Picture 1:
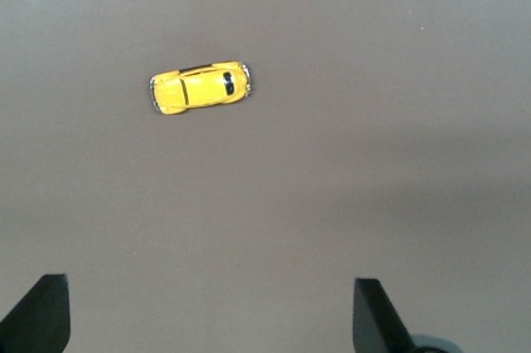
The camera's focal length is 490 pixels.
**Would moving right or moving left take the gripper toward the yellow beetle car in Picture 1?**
Left

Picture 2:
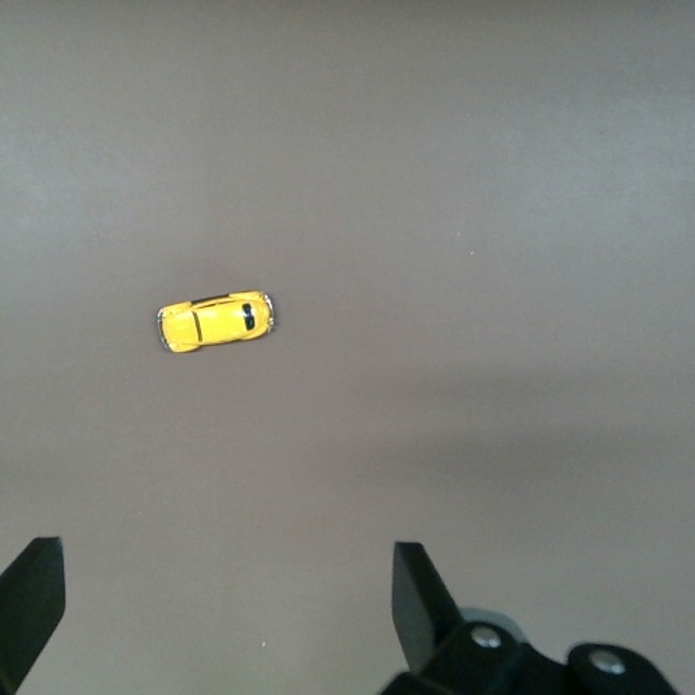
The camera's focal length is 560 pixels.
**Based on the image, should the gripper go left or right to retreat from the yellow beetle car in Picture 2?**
Right

